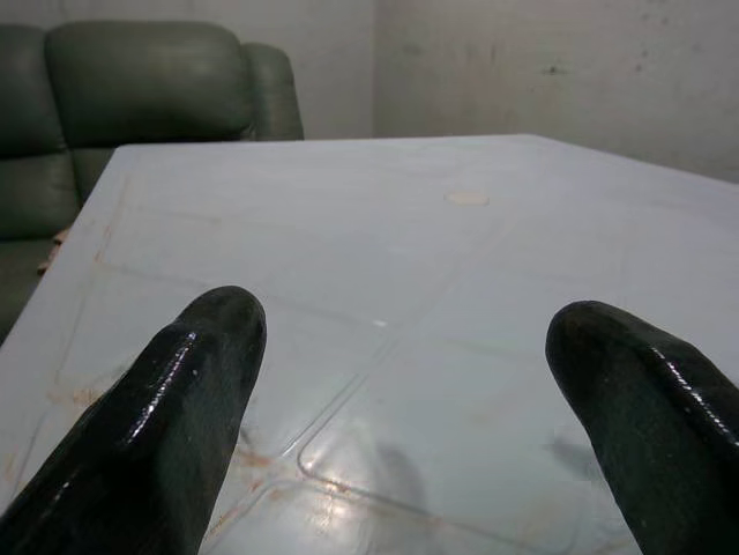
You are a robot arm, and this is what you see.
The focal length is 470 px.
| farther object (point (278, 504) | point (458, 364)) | point (458, 364) |
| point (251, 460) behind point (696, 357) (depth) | 13cm |
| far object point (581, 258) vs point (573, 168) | point (573, 168) |
